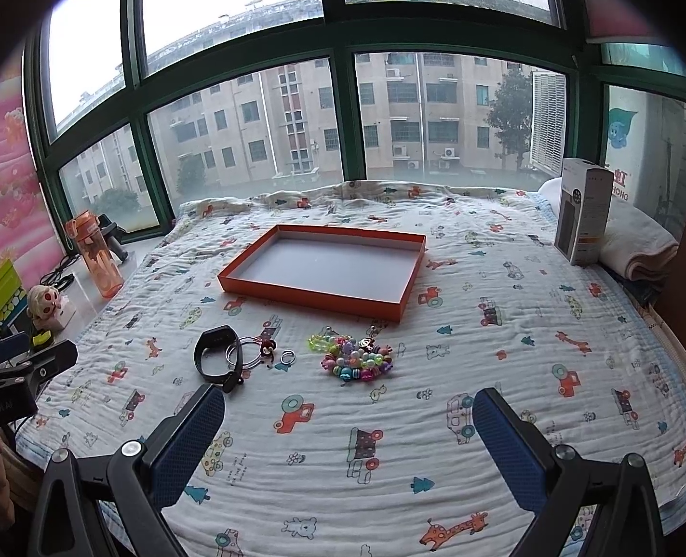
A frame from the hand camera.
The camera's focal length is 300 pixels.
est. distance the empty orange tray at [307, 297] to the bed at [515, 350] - 27.4 centimeters
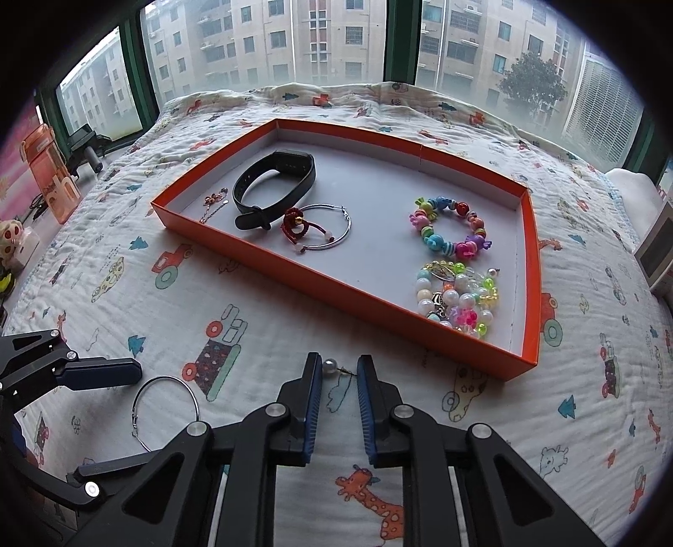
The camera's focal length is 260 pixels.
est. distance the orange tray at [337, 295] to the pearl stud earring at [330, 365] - 3.7 centimeters
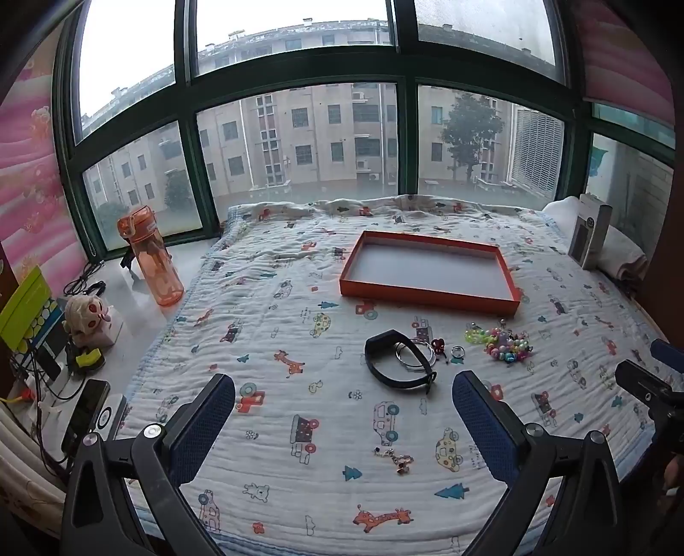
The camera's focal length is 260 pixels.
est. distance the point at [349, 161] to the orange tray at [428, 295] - 47.9 centimeters
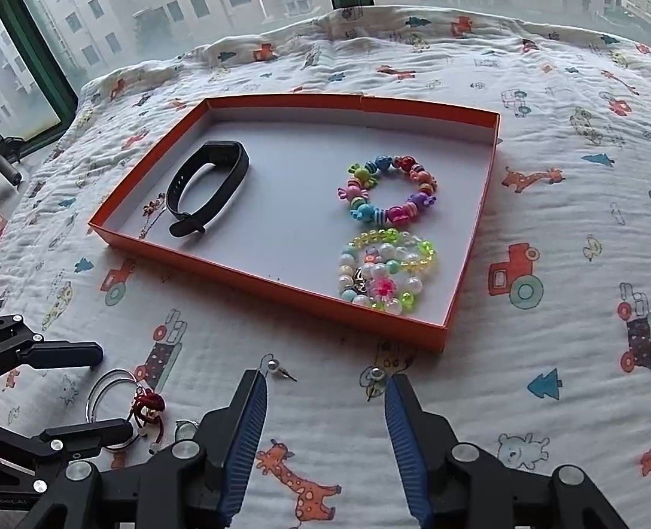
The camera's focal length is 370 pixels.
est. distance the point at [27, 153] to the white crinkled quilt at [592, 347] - 109.1 centimeters
